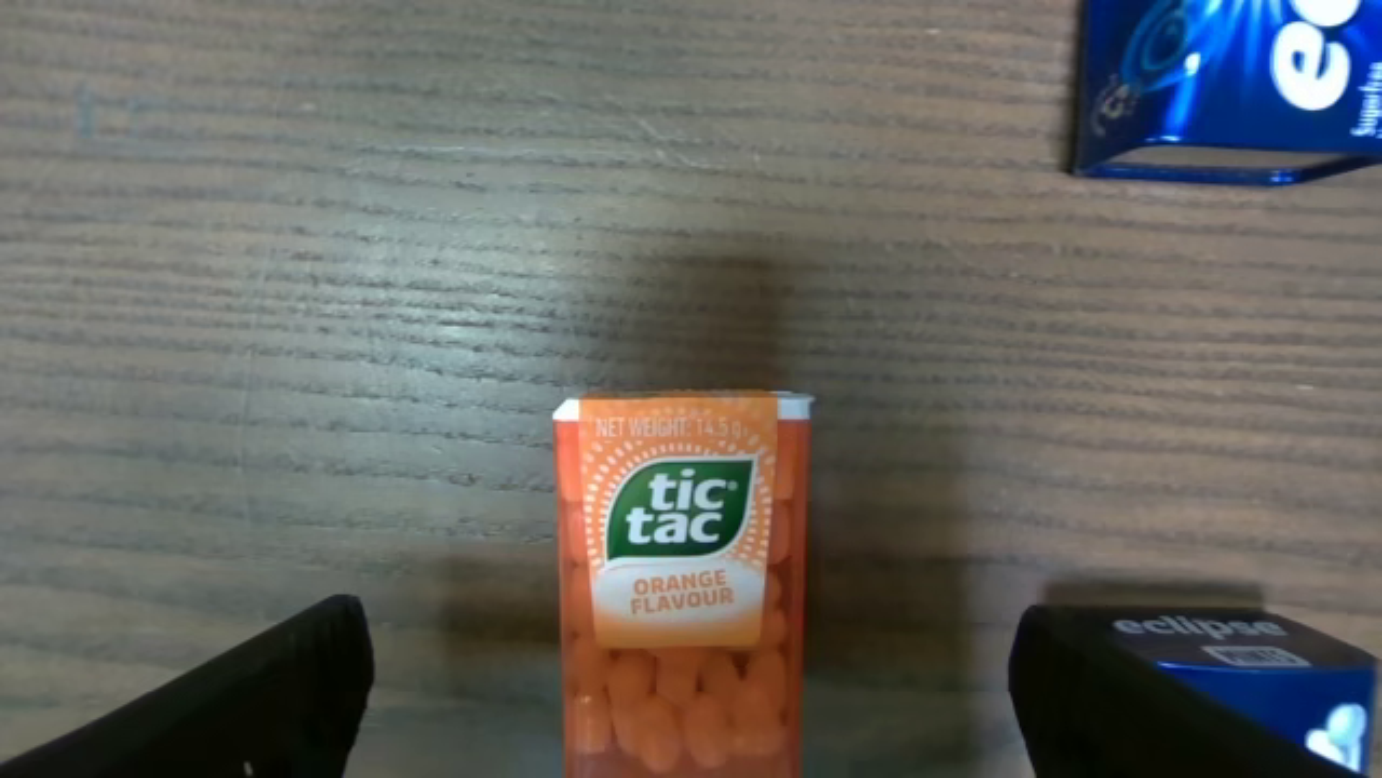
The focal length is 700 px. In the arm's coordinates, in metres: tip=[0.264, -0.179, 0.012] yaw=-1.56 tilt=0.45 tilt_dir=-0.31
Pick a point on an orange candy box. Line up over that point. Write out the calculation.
Orange candy box: at (687, 595)
Going straight down, the gripper lands at: (674, 634)
Error right in the image ≈ 0.002 m
Error up in the image ≈ 0.006 m
Image right, in the arm's axes = (cos(yaw), sin(yaw)) = (cos(-1.56), sin(-1.56)) = (0.011, -1.000)
Image up, in the arm's axes = (-sin(yaw), cos(yaw)) = (1.000, 0.011)
Move = error right × image right + error up × image up = 0.002 × (0.011, -1.000) + 0.006 × (1.000, 0.011) = (0.006, -0.002) m
New position = tip + move = (0.264, -0.179) + (0.006, -0.002) = (0.270, -0.181) m
Length of the move = √(0.006² + (-0.002)²) = 0.006 m
Lined up before the move (within 0.02 m)? 0.006 < 0.02, so yes
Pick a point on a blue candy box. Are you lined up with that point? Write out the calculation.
Blue candy box: at (1231, 651)
Going straight down, the gripper lands at: (674, 634)
Error right in the image ≈ 0.083 m
Error up in the image ≈ -0.003 m
Image right, in the arm's axes = (cos(yaw), sin(yaw)) = (cos(-1.56), sin(-1.56)) = (0.011, -1.000)
Image up, in the arm's axes = (-sin(yaw), cos(yaw)) = (1.000, 0.011)
Move = error right × image right + error up × image up = 0.083 × (0.011, -1.000) + (-0.003) × (1.000, 0.011) = (-0.002, -0.083) m
New position = tip + move = (0.264, -0.179) + (-0.002, -0.083) = (0.262, -0.262) m
Length of the move = √((-0.002)² + (-0.083)²) = 0.083 m
Lined up (within 0.02 m)? 0.083 ≥ 0.02, so no
